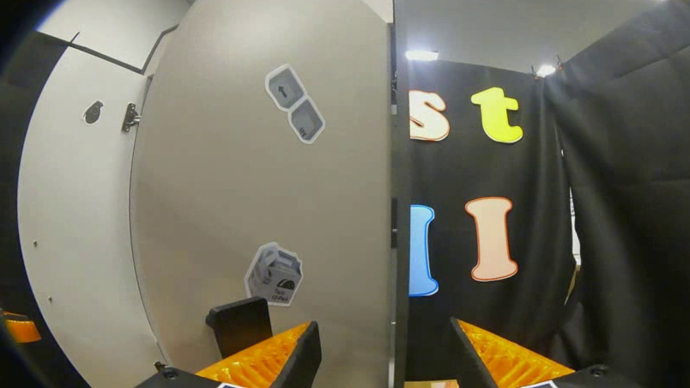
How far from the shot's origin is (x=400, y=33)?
315 millimetres

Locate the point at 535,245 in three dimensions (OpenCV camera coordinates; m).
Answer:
(0.653, 0.200, 0.759)

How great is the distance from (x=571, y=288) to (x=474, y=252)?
0.469 meters

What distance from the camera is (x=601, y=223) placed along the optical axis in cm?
56.1

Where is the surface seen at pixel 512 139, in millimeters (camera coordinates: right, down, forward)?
(624, -246, 869)

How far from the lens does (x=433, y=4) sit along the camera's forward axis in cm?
94.1

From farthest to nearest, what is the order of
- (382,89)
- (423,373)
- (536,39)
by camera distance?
(536,39), (423,373), (382,89)

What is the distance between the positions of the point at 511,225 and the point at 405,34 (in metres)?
0.760

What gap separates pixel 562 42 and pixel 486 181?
896 millimetres

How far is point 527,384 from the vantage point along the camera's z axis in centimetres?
5.7

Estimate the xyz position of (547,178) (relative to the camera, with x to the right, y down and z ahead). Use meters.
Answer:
(0.740, -0.075, 0.798)

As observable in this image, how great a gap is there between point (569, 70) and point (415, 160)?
2.637 feet

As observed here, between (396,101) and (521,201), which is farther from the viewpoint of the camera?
(521,201)

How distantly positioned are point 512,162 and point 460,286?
530 mm

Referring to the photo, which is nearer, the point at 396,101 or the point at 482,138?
the point at 396,101

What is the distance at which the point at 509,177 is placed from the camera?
82.1cm

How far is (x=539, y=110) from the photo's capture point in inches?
35.30

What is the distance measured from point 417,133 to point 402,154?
636mm

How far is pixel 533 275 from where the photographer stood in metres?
0.739

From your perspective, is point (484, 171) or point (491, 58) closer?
point (484, 171)

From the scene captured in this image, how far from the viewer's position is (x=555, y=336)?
2.126ft

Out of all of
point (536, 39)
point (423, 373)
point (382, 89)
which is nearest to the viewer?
point (382, 89)

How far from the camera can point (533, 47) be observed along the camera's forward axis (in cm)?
92.9
